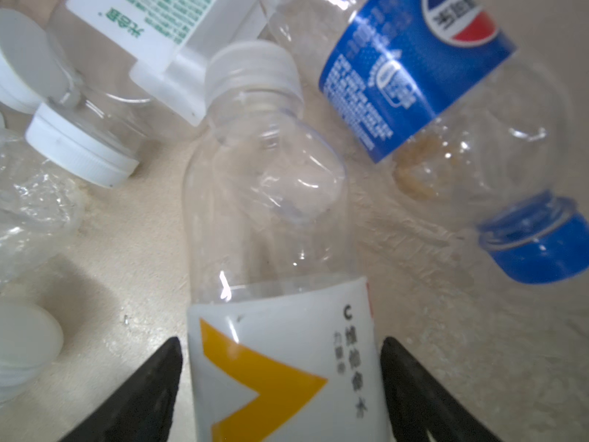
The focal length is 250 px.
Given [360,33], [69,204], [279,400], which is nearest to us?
[279,400]

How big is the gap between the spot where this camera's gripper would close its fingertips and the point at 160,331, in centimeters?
7.4

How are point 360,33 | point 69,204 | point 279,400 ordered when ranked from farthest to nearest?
1. point 69,204
2. point 360,33
3. point 279,400

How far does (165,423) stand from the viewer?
0.083 meters

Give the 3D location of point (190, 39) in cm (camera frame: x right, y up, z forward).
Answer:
(-4.2, 6.8, 9.8)

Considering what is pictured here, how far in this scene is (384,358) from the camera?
0.291 feet

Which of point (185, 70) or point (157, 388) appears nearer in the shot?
point (157, 388)

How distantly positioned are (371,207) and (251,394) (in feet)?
0.324

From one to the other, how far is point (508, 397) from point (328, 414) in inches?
4.64

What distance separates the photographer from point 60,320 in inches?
5.11

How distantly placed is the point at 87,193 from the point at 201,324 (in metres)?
0.119

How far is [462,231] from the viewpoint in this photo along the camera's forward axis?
13.2cm

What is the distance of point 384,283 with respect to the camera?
131 mm

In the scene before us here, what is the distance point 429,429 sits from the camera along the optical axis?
0.229 feet

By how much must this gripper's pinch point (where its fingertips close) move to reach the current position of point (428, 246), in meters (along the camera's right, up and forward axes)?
(0.074, 0.037, 0.037)

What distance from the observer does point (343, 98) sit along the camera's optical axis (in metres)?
0.101

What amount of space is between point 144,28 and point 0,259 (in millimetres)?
110

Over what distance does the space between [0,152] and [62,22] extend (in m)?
0.060

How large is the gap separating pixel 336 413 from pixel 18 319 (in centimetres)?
14.8

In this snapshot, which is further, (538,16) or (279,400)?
(538,16)

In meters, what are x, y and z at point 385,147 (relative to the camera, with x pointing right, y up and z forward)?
(0.035, 0.027, 0.099)

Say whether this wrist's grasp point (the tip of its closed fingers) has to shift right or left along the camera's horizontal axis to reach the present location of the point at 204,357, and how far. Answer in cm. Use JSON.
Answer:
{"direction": "left", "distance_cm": 1.9}

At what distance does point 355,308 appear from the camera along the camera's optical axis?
7.3cm

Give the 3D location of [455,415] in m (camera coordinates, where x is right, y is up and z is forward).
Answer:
(0.040, -0.046, 0.065)

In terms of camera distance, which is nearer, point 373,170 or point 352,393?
point 352,393

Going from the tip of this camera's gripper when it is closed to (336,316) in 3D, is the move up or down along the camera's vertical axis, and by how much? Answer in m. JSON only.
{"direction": "up", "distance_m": 0.025}

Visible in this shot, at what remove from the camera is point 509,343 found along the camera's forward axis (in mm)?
129
